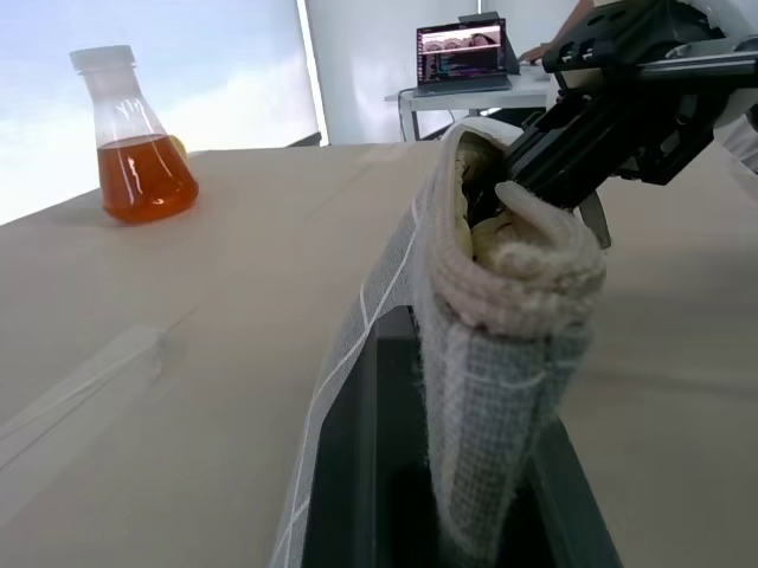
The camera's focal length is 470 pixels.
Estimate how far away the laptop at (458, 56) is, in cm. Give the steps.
True size ≈ 25.1 cm
Opposite edges: (417, 60), (505, 53)
Size in pixels = √((505 - 417)² + (60 - 53)²) = 88 px
Depth = focal length × true size / size in pixels = 470 × 25.1 / 88 = 134.1 cm
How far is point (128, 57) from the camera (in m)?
0.46
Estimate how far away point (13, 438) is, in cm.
23.1
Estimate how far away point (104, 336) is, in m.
0.30
